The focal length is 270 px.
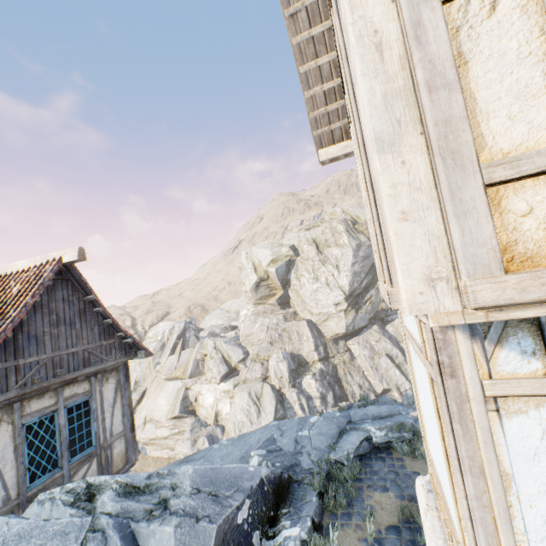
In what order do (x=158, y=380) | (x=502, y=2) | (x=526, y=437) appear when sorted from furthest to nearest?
(x=158, y=380)
(x=526, y=437)
(x=502, y=2)

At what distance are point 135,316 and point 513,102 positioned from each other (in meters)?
64.3

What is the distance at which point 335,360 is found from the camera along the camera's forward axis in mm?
30156

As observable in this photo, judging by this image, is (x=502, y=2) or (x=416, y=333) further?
(x=416, y=333)

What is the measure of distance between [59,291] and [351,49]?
7.79 metres

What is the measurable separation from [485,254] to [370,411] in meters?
8.81

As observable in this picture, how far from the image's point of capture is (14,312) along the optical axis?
18.5 ft

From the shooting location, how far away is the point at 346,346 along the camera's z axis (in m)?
31.6

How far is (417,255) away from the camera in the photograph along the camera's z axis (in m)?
1.33

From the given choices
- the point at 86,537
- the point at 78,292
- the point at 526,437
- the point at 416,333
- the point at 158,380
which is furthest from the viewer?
the point at 158,380

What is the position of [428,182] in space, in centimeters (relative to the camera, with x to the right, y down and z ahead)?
(76, -44, 133)

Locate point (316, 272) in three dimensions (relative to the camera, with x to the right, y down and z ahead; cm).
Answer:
(546, -5, 3394)

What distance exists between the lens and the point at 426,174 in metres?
1.33

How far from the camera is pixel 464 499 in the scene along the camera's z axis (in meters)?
1.69

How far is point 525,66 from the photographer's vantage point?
1.18 meters

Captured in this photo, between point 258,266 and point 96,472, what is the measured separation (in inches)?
1275

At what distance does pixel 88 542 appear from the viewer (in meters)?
3.67

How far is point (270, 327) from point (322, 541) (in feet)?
96.1

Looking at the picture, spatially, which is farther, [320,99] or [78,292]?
[78,292]

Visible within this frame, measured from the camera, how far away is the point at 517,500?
1593 millimetres

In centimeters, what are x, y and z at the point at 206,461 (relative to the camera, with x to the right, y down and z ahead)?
(-178, 508, 733)

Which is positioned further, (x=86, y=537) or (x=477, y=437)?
(x=86, y=537)

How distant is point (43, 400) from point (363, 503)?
7.10 meters
